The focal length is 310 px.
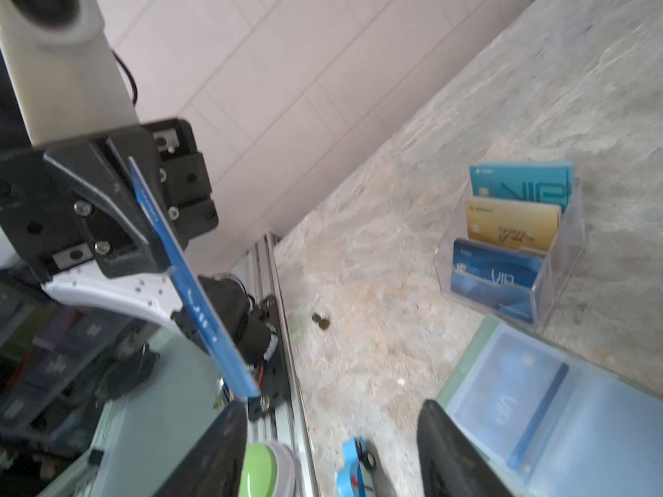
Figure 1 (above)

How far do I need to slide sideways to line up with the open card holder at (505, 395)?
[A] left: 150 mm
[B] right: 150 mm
[B]
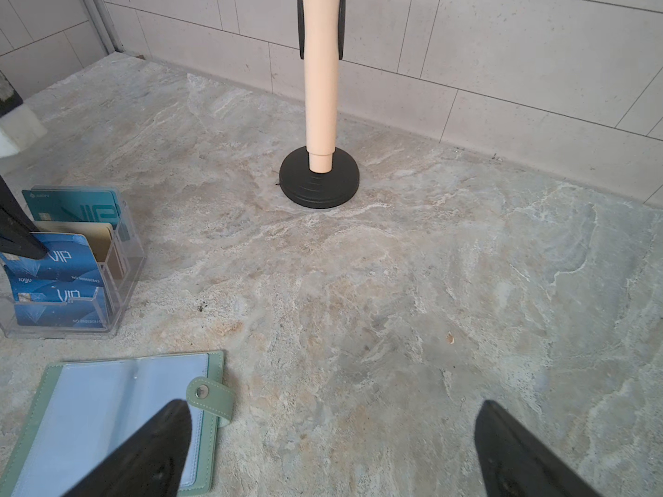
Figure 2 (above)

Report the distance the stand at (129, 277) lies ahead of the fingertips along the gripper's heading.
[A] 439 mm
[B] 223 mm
[B]
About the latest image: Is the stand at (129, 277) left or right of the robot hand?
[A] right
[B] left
[B]
